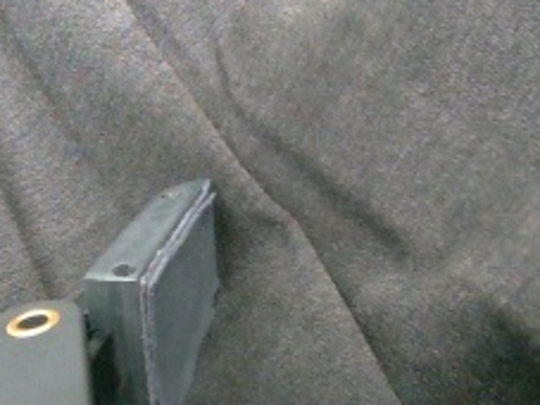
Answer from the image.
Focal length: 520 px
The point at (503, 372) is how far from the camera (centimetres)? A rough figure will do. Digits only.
7
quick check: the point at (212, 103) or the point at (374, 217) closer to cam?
point at (374, 217)
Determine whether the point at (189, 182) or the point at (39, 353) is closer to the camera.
point at (39, 353)
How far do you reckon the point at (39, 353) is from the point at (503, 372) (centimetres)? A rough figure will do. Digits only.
6
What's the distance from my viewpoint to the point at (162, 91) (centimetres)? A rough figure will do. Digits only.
10
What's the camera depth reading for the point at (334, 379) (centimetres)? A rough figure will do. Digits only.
8
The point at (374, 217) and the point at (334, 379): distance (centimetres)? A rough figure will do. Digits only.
3
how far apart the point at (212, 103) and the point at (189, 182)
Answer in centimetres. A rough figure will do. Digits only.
2
